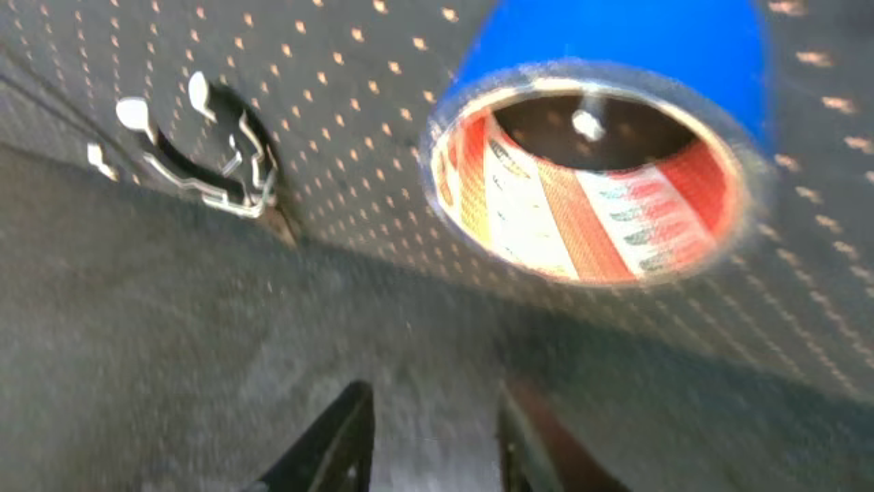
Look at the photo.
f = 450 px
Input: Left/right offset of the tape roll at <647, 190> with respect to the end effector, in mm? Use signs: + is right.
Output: 66
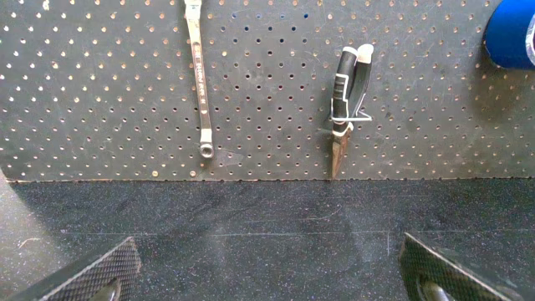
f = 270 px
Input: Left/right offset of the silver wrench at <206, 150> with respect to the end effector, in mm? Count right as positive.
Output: -89
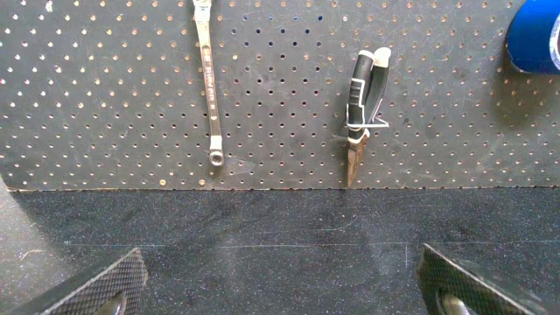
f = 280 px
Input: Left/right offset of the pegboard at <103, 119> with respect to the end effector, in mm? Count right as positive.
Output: -219
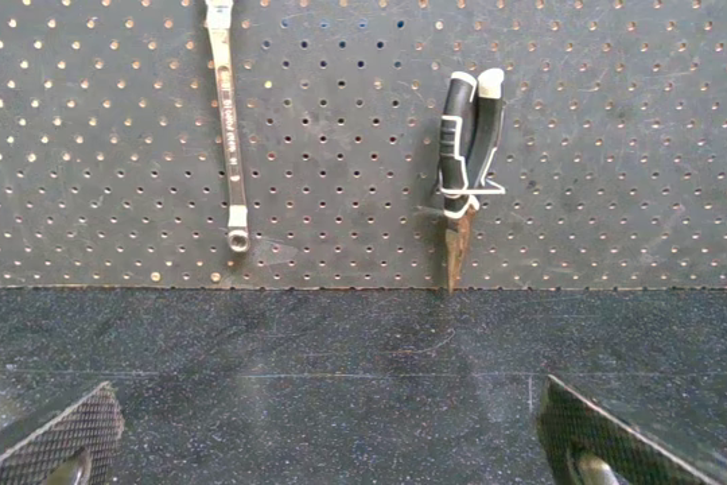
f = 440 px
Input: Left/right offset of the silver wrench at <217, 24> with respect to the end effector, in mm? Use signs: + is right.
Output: -78
